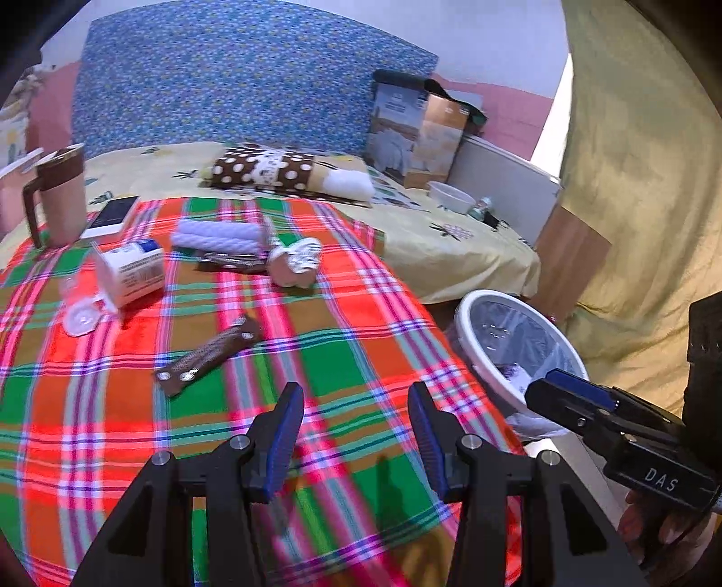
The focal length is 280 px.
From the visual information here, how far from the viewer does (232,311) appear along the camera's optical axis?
230mm

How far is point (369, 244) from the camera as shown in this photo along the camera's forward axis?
0.59 m

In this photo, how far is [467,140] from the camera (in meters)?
1.18

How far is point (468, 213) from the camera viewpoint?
1.15 m

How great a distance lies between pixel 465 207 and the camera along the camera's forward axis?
1117mm

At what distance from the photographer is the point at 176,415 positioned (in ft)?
0.48

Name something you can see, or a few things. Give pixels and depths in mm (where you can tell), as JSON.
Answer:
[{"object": "white roll", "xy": [217, 231], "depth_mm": 270}, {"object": "round plastic lid", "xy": [79, 316]}, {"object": "plaid cloth", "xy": [343, 361], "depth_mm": 224}, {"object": "brown wrapper", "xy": [208, 355], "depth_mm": 181}, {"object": "dotted pillow", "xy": [271, 170], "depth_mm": 660}, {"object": "phone", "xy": [113, 215]}]

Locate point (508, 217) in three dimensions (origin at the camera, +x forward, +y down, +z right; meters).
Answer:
(1.105, -0.465, 0.701)

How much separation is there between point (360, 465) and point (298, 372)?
0.08 metres

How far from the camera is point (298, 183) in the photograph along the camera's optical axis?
698mm

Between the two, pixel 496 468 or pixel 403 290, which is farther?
pixel 403 290

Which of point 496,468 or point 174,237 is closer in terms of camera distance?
point 496,468

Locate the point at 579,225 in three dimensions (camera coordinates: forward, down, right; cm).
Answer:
(80.2, -36.4, 87.9)

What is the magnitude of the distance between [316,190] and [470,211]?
0.77 m

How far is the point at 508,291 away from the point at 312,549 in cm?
105.8

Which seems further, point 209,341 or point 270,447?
point 209,341

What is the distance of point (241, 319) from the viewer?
0.707ft

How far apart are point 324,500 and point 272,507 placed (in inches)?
1.21
